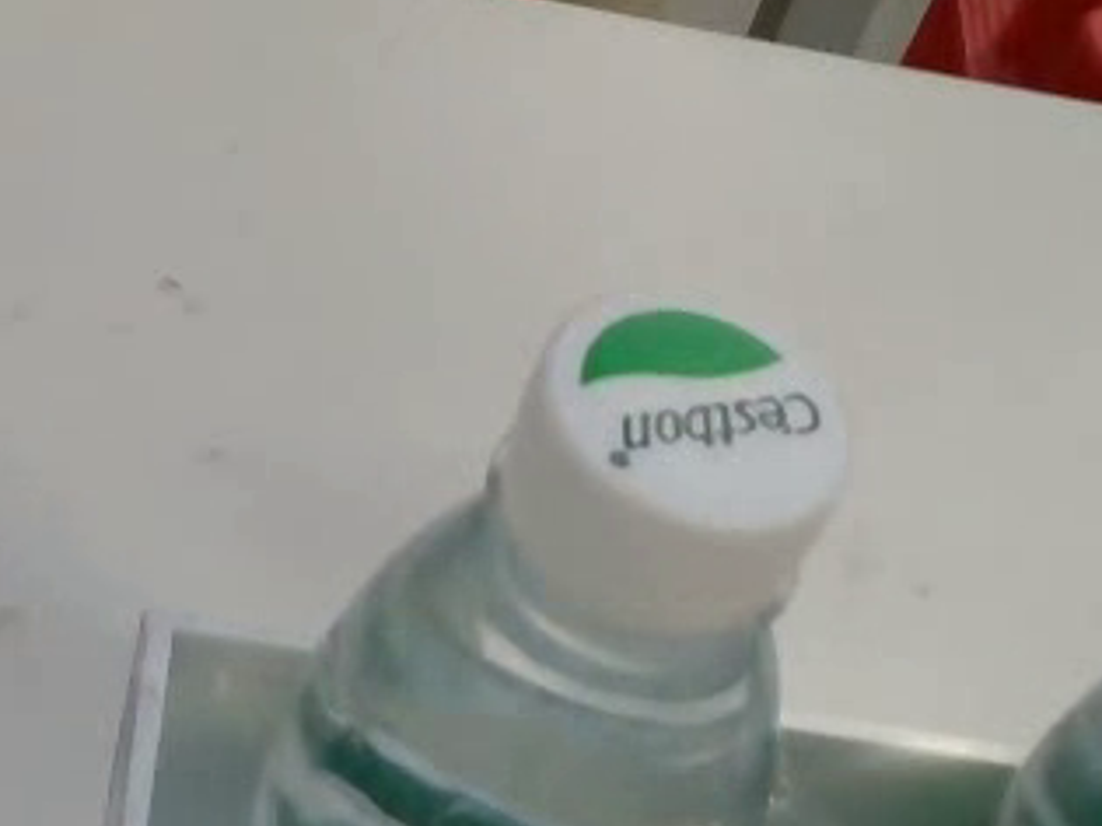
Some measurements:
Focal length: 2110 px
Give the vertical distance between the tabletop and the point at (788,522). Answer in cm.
Its height is 18.9 cm.
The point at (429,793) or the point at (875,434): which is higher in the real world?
The point at (429,793) is higher.
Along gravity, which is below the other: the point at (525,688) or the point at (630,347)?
The point at (525,688) is lower.
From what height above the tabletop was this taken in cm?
It's 32.8 cm up.
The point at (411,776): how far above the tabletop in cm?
It's 14.1 cm up.
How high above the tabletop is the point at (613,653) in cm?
It's 16.7 cm up.
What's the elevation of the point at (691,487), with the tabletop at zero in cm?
It's 19.0 cm up.
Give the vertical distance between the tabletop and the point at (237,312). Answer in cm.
Its height is 0.0 cm.
